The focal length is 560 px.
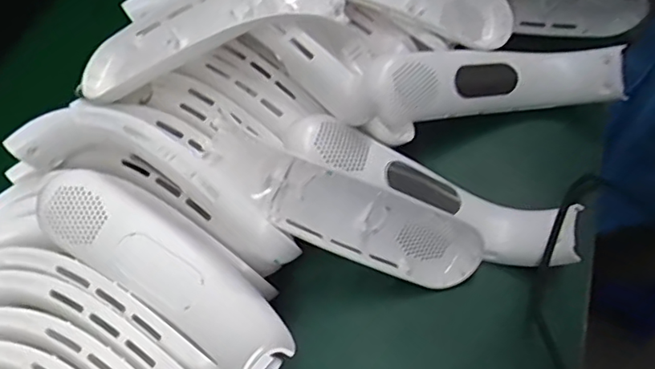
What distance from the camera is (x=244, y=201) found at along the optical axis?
0.351 metres

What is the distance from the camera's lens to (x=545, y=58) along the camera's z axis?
44.7 cm

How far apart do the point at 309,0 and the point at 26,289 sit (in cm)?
25.9

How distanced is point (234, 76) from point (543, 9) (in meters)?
0.271

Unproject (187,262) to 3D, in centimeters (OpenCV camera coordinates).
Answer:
(-8.1, 4.5, 32.4)

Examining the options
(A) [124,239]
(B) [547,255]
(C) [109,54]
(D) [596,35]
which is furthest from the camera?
(D) [596,35]

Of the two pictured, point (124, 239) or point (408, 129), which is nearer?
point (124, 239)

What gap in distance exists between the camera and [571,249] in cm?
36.1

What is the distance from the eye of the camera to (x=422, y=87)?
40.9cm

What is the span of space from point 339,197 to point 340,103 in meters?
0.062

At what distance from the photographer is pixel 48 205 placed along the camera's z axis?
34.2cm

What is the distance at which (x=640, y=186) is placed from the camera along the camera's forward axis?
71.3 cm

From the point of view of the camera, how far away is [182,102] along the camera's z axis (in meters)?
0.414

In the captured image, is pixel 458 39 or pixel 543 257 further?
pixel 458 39

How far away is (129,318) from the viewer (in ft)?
1.068

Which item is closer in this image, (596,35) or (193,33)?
(193,33)

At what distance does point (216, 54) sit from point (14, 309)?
224 mm

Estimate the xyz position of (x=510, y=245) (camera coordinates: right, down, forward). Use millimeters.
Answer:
(126, 43, 389)

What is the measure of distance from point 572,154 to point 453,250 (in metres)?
0.198

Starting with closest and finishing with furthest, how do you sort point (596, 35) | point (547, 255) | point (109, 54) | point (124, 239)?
point (124, 239), point (547, 255), point (109, 54), point (596, 35)

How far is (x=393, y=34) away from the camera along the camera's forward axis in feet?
1.435

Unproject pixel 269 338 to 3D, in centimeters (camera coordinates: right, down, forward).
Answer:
(-3.1, 8.1, 29.7)

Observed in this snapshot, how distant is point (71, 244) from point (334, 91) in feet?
0.616
